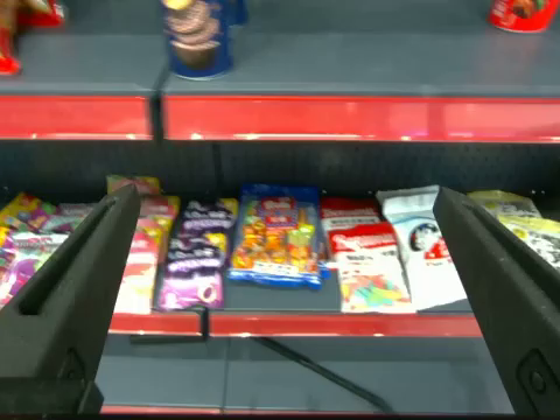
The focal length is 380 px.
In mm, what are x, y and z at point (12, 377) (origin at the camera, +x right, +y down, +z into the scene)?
(-45, 28, 62)

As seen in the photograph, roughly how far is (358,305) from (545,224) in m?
0.43

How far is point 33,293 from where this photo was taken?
80 mm

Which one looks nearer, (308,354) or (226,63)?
(226,63)

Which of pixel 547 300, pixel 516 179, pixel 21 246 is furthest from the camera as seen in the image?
pixel 516 179

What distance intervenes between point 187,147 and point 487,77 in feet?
1.73

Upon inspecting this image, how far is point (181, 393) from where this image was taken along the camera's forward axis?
905 mm

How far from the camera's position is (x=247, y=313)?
0.63m

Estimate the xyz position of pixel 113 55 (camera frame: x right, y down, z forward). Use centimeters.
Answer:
(-17.8, -16.5, 40.3)

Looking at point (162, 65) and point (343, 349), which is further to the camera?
point (343, 349)

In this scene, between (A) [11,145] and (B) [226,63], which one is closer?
(B) [226,63]

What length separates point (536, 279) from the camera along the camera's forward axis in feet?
0.30

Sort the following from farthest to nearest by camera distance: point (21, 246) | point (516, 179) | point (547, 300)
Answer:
1. point (516, 179)
2. point (21, 246)
3. point (547, 300)

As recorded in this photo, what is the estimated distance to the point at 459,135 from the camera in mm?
368

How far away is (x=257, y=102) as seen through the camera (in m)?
0.35

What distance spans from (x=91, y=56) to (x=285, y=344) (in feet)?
2.67

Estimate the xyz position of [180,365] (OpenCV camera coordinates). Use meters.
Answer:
(-0.253, 0.394, 0.946)

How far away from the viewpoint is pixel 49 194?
32.11 inches

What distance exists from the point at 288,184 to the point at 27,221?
0.53m

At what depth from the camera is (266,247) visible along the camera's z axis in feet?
2.25

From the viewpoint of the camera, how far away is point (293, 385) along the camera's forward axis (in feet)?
3.07

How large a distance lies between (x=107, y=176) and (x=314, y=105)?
58.7cm

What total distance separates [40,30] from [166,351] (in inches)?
30.63
